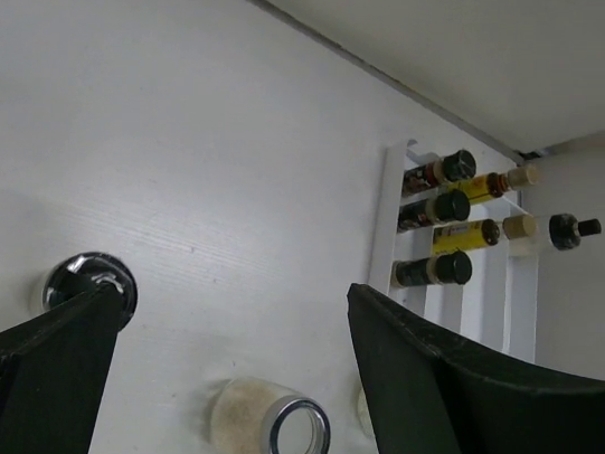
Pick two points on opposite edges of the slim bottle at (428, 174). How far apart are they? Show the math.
True size ≈ 9.8 cm
Opposite edges: (403, 182), (475, 161)
Size in the image = √((475 − 403)² + (182 − 161)²) = 75 px
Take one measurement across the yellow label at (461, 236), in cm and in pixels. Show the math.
True size ≈ 6.7 cm
Opposite edges: (433, 241), (482, 234)
Size in the image = √((482 − 433)² + (241 − 234)²) = 49 px
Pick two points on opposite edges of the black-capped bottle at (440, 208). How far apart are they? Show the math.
True size ≈ 9.0 cm
Opposite edges: (398, 216), (468, 204)
Size in the image = √((468 − 398)² + (216 − 204)²) = 71 px
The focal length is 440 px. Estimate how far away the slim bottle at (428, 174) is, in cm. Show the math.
Depth = focal length × true size / size in the image = 440 × 9.8 / 75 = 57.5 cm
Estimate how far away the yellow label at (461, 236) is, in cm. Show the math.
Depth = focal length × true size / size in the image = 440 × 6.7 / 49 = 60.2 cm
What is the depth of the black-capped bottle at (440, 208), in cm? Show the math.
Depth = focal length × true size / size in the image = 440 × 9.0 / 71 = 55.8 cm
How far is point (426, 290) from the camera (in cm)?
60.2
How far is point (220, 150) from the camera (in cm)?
49.6
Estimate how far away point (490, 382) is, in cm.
6.4
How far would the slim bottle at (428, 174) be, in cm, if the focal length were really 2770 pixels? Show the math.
Depth = focal length × true size / size in the image = 2770 × 9.8 / 75 = 361.9 cm
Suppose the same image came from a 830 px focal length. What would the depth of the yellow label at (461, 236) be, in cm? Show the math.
Depth = focal length × true size / size in the image = 830 × 6.7 / 49 = 113.5 cm
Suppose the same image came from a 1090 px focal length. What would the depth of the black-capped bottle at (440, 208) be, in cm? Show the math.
Depth = focal length × true size / size in the image = 1090 × 9.0 / 71 = 138.2 cm
